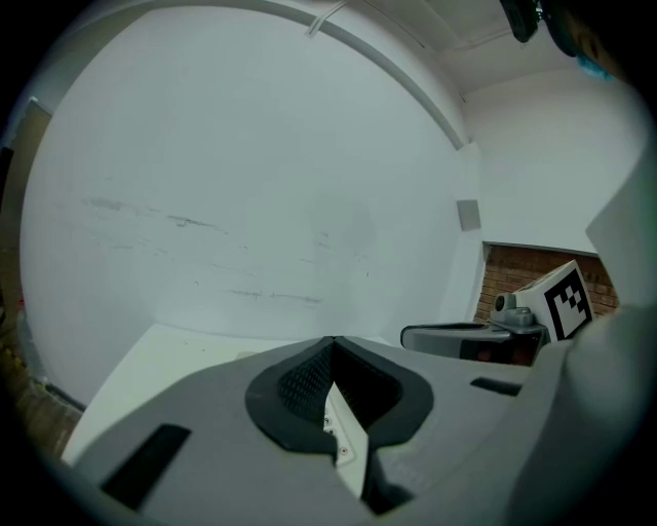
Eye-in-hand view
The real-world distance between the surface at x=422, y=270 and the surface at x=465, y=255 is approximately 19.9 in.
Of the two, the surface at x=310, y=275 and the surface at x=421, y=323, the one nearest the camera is the surface at x=310, y=275.
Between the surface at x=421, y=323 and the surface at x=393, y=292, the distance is 15.2 in.
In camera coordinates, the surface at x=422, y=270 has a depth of 28.7 in.
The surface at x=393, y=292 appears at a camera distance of 25.3 in.
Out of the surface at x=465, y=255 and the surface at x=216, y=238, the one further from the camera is the surface at x=465, y=255.
